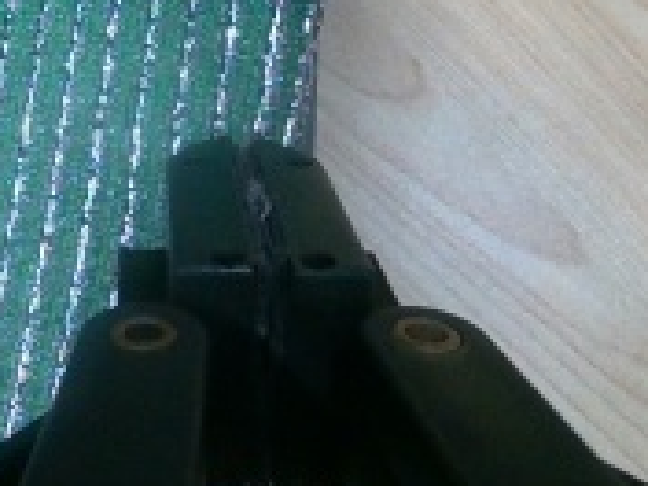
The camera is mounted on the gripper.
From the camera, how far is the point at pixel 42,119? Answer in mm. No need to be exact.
117

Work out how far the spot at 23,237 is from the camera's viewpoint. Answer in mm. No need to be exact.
119

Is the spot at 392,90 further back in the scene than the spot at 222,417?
yes

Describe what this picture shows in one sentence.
A dark gripper with its jaws together is seen over a green surface with shiny silvery stripes, next to a pale wood-grain surface.

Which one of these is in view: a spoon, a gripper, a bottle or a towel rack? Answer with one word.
Gripper

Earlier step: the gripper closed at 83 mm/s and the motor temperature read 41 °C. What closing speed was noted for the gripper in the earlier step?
The gripper closed at 83 mm/s.

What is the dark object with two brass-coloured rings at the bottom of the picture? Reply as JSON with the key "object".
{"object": "robot gripper"}

